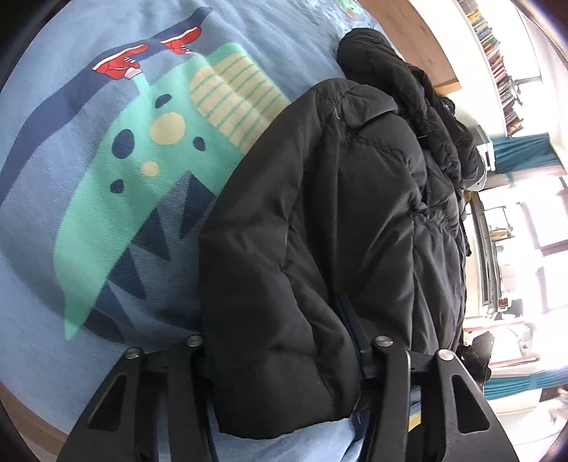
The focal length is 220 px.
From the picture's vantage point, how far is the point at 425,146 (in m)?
0.258

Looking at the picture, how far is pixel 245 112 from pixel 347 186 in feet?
0.265

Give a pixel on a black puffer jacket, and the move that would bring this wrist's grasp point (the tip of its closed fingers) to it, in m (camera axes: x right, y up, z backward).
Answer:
(319, 227), offset (0.018, 0.043, 0.007)

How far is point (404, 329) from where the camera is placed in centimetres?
12.1

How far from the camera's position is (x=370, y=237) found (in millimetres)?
127

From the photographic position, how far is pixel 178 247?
0.090m

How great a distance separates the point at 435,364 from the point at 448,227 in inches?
8.44

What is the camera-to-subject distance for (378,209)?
0.127 m

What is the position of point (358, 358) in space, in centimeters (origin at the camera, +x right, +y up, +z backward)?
(2.9, -4.7, -7.7)

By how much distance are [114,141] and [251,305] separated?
9.5cm

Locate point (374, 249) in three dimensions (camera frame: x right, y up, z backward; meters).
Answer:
(0.054, -0.005, -0.129)

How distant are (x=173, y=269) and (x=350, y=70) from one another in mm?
317

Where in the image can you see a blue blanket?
(53, 249)

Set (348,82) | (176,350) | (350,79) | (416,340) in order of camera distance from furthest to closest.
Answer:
(350,79) > (348,82) > (416,340) > (176,350)

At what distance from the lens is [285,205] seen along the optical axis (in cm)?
10.6

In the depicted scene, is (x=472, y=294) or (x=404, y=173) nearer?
(x=404, y=173)

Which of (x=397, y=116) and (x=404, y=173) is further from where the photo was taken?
(x=397, y=116)

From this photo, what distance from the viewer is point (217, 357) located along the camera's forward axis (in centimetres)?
6.8

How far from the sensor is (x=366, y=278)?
0.420 feet
